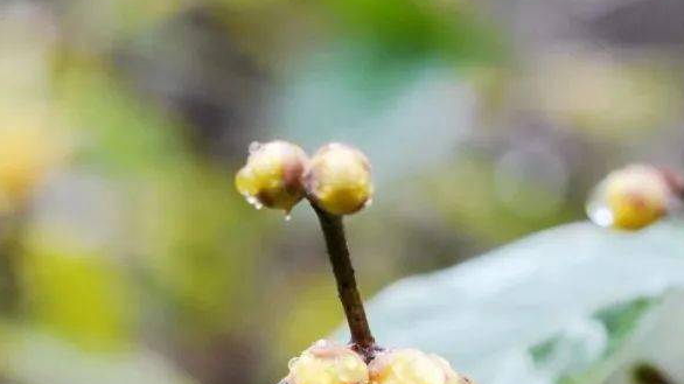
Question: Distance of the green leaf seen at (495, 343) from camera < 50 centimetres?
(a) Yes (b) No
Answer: (a)

